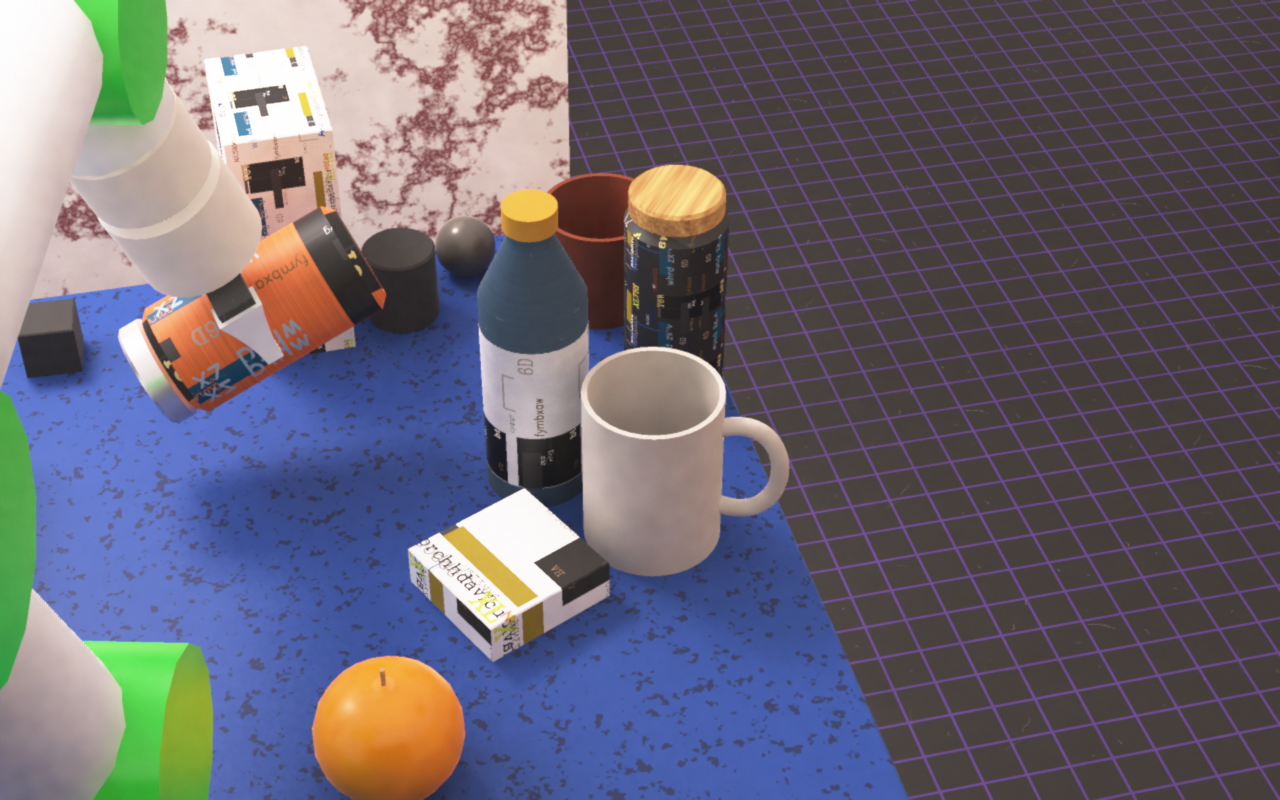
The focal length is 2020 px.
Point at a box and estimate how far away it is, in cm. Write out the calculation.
Position in the image: (509, 574)
Endpoints: (441, 610), (575, 534)
Size in pixels = sqrt((575 - 441)**2 + (610 - 534)**2) = 154 px
Real size ~ 8.4 cm
Distance = focal length * real size / size in pixels = 2020 * 8.4 / 154 = 110.2 cm
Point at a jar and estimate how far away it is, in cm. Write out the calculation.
Position in the image: (298, 308)
Endpoints: (140, 382), (360, 252)
Size in pixels = sqrt((360 - 140)**2 + (382 - 252)**2) = 256 px
Real size ~ 13.9 cm
Distance = focal length * real size / size in pixels = 2020 * 13.9 / 256 = 109.7 cm
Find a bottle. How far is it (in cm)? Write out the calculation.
Position in the image: (533, 355)
Endpoints: (480, 349), (588, 347)
Size in pixels = sqrt((588 - 480)**2 + (349 - 347)**2) = 108 px
Real size ~ 5.9 cm
Distance = focal length * real size / size in pixels = 2020 * 5.9 / 108 = 110.4 cm
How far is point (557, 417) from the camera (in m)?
1.122
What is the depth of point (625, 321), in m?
1.213
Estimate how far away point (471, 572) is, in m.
1.085
